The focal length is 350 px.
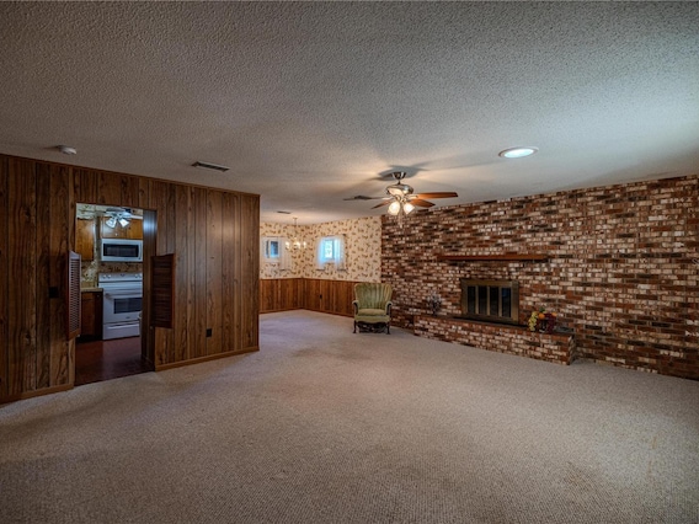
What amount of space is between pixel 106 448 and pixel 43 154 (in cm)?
287

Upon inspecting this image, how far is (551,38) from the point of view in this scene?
163 cm

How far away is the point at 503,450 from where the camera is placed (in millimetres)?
2619

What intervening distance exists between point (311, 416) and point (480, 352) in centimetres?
333

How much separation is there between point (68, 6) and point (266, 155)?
2006 mm

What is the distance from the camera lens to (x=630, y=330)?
186 inches

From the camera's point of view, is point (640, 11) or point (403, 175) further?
point (403, 175)

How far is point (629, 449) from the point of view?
268 cm

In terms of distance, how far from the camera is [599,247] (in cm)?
496

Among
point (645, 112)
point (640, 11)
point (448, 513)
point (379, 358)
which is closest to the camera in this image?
point (640, 11)

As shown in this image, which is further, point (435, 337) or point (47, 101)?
point (435, 337)

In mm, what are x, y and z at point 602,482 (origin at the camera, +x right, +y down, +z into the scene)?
(1613, 1413, 2270)

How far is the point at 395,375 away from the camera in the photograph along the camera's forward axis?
426cm

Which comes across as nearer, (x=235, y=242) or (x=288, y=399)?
(x=288, y=399)

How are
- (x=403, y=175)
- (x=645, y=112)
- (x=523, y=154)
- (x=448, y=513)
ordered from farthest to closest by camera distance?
(x=403, y=175) → (x=523, y=154) → (x=645, y=112) → (x=448, y=513)

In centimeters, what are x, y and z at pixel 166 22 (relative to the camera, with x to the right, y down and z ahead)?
(-80, -104, 150)

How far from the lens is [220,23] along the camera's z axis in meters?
1.52

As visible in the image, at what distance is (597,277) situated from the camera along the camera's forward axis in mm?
4993

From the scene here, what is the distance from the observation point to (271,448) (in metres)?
2.59

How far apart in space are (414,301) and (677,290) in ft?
12.8

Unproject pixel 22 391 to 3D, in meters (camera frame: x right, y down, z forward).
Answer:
(-3.36, 1.34, 3.52)

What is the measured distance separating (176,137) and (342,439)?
2808 mm

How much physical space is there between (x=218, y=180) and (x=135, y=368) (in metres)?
2.67
